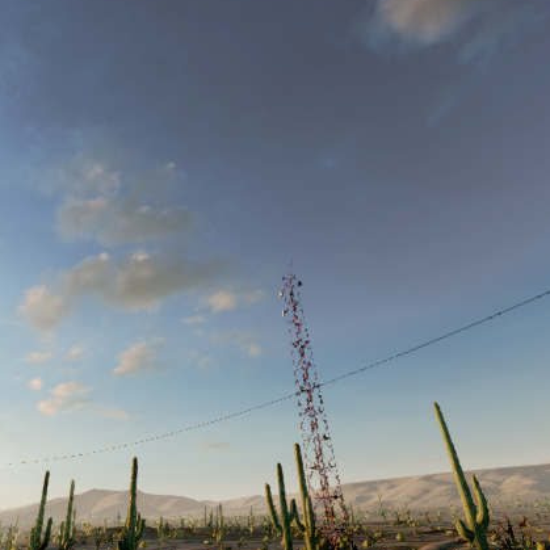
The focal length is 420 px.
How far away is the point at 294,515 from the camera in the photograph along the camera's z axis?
3366 centimetres

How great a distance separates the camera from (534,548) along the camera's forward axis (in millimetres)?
56431

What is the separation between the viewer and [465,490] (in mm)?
27572

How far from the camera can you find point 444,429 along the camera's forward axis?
29212mm
